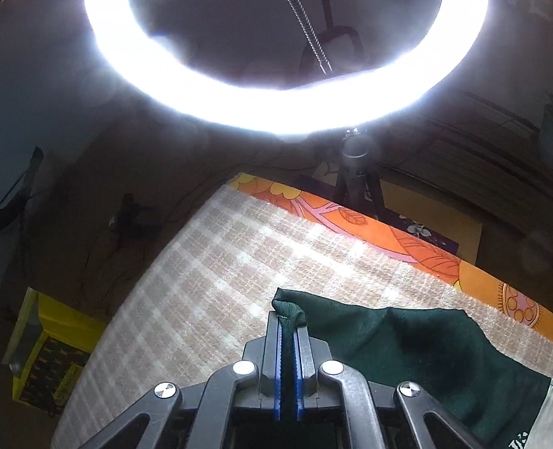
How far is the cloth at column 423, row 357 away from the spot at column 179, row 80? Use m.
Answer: 0.255 m
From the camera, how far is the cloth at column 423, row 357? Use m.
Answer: 0.129 m
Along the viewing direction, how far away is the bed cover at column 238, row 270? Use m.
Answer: 0.264 m
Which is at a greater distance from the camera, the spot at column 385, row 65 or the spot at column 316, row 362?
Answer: the spot at column 385, row 65
